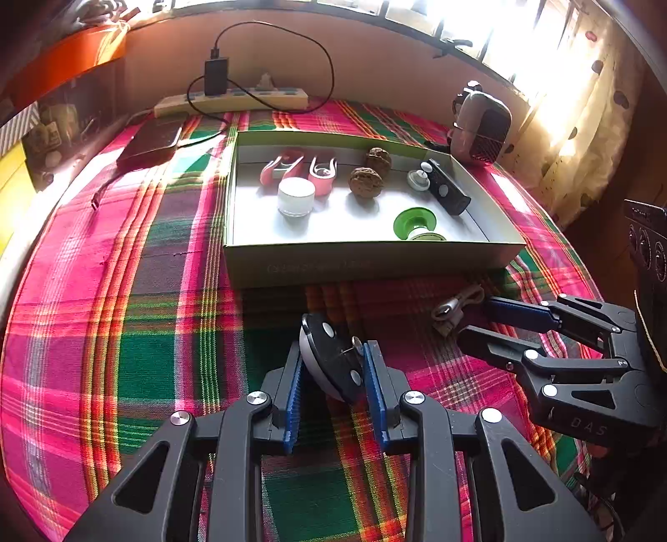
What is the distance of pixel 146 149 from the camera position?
0.193 m

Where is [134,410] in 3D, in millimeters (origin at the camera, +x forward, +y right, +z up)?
(88, -99, -63)

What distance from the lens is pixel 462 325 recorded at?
160mm

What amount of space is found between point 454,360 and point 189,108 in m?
0.456

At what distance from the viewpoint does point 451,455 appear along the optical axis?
0.168 feet

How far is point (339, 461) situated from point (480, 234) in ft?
0.782

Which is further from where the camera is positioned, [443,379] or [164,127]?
[164,127]

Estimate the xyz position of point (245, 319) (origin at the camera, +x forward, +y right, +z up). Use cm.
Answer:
(13.2, -4.7, -2.0)

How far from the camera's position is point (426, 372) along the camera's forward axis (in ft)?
0.441

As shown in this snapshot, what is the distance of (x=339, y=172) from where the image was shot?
9.12 inches

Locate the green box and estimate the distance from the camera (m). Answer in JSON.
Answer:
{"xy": [366, 262], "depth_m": 0.146}

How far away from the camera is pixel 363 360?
112mm

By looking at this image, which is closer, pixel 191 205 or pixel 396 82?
pixel 191 205

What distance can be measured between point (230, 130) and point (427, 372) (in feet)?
1.088

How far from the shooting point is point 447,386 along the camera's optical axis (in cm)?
13.1

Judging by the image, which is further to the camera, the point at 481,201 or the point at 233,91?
the point at 233,91

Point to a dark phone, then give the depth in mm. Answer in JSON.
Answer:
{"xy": [151, 142], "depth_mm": 205}

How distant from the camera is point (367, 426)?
11.1 centimetres

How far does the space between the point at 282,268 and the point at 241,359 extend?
0.169 feet
